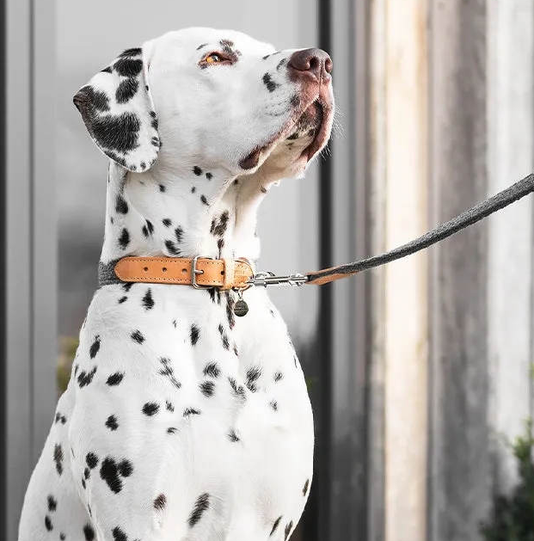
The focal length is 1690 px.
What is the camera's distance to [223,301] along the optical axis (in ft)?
11.8

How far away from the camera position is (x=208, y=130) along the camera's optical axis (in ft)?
12.0

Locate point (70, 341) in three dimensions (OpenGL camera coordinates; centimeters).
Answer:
(-60, -21, -513)

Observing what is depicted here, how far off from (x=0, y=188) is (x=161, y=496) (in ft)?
6.18

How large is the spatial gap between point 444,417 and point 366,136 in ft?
3.24

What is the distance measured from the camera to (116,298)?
3579mm

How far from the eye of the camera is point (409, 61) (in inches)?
234

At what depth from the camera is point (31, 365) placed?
16.3 feet

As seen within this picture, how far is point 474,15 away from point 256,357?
267 centimetres

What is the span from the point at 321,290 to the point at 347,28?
2.92ft

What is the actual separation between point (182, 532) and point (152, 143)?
0.84 metres

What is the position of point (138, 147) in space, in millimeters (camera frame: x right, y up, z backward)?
(-274, 262, -3637)

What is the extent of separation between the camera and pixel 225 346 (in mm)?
3530

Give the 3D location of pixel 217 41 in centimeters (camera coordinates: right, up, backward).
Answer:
(-11, 50, -371)

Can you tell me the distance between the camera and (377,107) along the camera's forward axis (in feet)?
18.9

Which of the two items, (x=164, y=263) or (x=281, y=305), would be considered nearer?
(x=164, y=263)

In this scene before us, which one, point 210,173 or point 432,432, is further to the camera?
point 432,432

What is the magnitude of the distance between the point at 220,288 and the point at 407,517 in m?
2.33

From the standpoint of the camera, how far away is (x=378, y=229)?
568 centimetres

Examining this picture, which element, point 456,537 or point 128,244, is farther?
point 456,537

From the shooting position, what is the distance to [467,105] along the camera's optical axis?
231 inches
